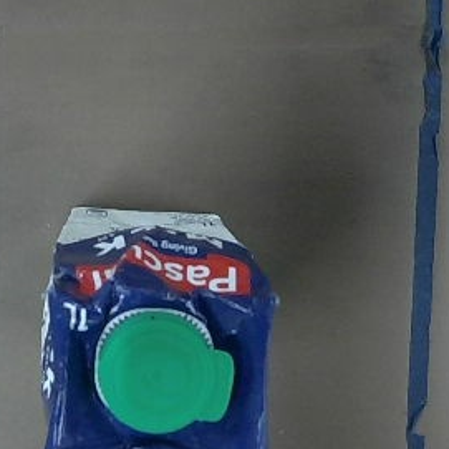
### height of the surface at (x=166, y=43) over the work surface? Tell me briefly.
Its height is 0.0 centimeters.

